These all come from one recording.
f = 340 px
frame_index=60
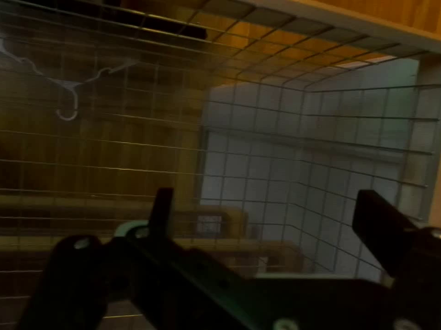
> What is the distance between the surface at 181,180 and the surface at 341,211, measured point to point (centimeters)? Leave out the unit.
76.1
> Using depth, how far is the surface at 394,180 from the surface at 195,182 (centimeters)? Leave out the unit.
83.3
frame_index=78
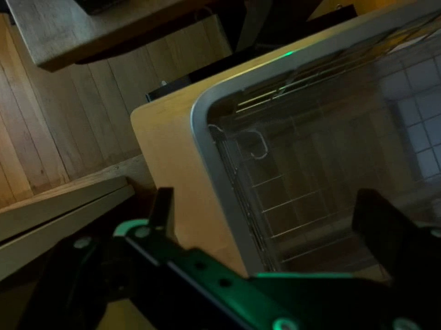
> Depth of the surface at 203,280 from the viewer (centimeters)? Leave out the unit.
8.6
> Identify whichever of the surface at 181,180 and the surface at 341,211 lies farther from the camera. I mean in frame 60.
surface at 181,180
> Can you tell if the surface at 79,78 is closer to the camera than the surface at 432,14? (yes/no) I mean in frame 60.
Yes
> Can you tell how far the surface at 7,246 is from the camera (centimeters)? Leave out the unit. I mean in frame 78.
39.6
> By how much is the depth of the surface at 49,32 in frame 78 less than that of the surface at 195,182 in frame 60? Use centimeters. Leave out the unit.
88.4
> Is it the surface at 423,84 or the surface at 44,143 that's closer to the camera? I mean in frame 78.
surface at 423,84
